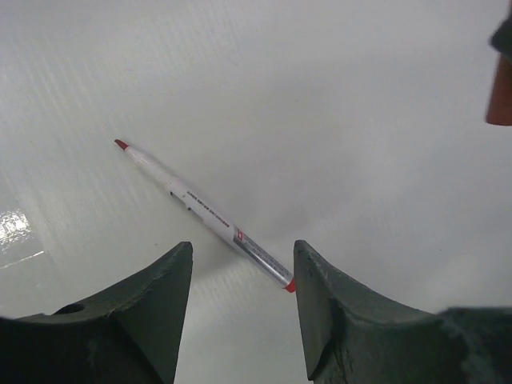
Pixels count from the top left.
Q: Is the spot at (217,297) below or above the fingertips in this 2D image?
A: In the 2D image, the spot at (217,297) is below the fingertips.
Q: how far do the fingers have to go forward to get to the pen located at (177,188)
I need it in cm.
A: Roughly 3.6 cm.
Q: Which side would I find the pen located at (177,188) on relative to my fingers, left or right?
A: Pretty sure it's left.
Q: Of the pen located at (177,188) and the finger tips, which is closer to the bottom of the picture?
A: The finger tips are nearer the bottom of the picture than the pen located at (177,188).
